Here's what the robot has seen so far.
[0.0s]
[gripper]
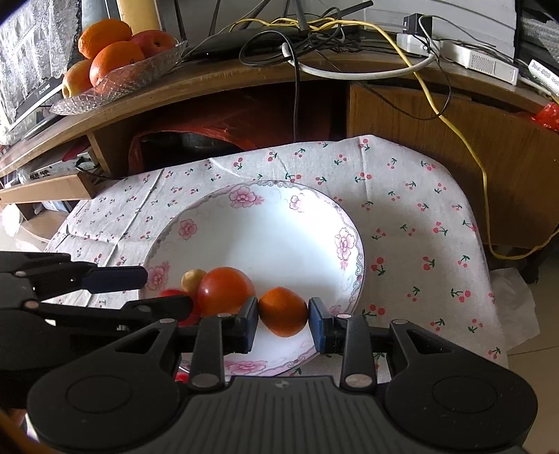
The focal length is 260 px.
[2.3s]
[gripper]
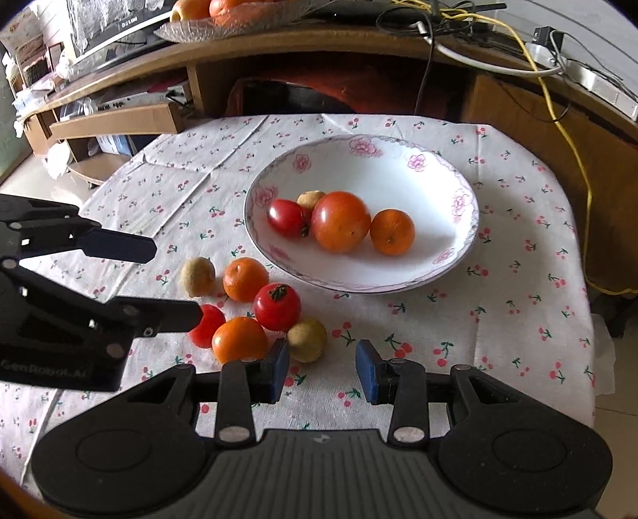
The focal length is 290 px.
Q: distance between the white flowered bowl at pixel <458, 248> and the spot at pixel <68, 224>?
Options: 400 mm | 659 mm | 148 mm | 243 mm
243 mm
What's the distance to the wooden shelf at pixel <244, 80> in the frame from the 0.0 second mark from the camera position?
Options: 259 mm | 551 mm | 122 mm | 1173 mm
259 mm
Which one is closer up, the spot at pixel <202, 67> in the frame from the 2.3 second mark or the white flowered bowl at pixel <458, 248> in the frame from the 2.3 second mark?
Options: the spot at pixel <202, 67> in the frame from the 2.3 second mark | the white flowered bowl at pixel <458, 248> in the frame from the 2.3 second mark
the white flowered bowl at pixel <458, 248> in the frame from the 2.3 second mark
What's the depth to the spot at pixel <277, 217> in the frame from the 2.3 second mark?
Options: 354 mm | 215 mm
215 mm
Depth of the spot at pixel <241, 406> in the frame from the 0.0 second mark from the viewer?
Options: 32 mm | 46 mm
46 mm
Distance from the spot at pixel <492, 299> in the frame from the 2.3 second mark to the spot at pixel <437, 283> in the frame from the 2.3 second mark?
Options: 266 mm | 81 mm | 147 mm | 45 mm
45 mm
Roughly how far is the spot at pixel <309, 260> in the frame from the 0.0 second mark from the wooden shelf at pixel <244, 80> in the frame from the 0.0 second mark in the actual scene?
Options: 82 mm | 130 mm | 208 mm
208 mm
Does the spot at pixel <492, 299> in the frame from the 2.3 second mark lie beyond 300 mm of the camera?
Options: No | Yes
No
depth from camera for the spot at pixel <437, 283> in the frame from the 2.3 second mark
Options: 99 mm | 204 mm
204 mm
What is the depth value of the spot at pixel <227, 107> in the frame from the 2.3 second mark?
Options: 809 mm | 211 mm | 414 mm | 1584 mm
414 mm
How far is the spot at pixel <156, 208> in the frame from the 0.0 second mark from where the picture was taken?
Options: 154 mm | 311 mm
311 mm
